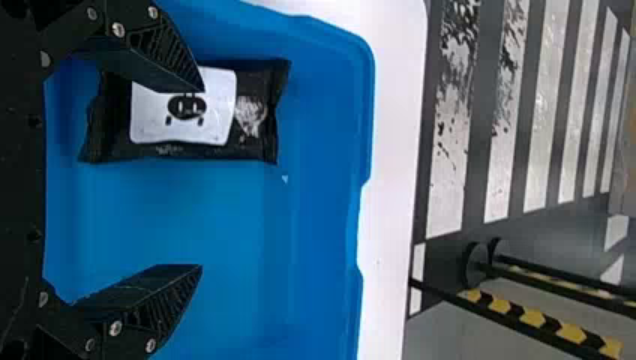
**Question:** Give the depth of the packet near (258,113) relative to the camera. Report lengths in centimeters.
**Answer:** 25.0 centimeters from the camera.

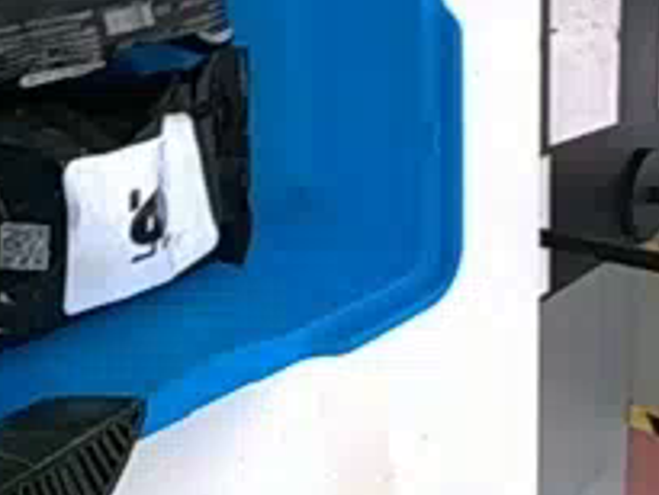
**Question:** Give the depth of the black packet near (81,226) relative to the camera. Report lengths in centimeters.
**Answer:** 21.8 centimeters from the camera.

